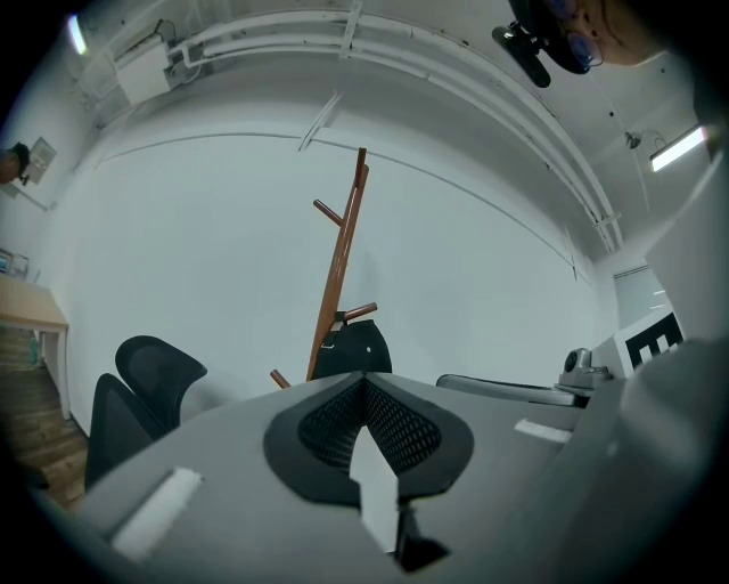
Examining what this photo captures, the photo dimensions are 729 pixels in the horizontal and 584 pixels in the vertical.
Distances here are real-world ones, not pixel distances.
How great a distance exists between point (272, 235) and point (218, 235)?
0.226 meters

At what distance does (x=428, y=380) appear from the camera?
55.9cm

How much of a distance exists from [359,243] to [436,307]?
0.382m

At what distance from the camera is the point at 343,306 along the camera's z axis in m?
0.558

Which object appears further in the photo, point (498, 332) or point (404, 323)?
point (498, 332)

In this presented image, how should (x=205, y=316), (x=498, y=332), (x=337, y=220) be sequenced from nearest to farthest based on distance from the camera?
(x=337, y=220) < (x=205, y=316) < (x=498, y=332)

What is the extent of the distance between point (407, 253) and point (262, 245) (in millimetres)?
538

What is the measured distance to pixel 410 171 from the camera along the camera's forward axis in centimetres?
78.3

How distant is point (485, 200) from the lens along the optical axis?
887 millimetres

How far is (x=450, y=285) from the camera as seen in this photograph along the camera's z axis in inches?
26.34

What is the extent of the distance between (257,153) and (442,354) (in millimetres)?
1220

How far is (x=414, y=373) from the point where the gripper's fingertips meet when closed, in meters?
0.530

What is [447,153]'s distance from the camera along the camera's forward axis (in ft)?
3.042

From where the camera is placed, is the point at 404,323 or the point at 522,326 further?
the point at 522,326

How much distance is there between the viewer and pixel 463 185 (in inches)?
34.03

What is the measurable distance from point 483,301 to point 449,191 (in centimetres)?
61.4

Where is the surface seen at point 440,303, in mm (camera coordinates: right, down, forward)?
(292, 56, 639)

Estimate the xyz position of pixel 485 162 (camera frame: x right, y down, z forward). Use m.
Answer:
(0.990, -1.047, 1.050)

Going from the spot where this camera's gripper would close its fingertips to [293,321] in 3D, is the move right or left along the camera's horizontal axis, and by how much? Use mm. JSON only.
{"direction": "left", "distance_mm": 235}

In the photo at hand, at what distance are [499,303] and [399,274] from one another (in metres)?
0.552

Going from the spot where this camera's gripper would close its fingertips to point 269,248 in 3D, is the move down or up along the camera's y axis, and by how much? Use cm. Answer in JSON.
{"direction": "up", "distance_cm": 19.9}

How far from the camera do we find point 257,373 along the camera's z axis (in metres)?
0.454

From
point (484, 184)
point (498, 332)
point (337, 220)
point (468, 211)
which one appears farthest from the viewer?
point (484, 184)

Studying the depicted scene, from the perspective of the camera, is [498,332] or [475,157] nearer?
[498,332]

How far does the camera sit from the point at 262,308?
502 mm

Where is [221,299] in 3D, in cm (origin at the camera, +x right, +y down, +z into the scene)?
(-48.0, 3.3, 47.7)

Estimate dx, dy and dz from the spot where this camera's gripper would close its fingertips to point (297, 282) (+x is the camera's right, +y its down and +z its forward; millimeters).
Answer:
(-231, -78, 435)
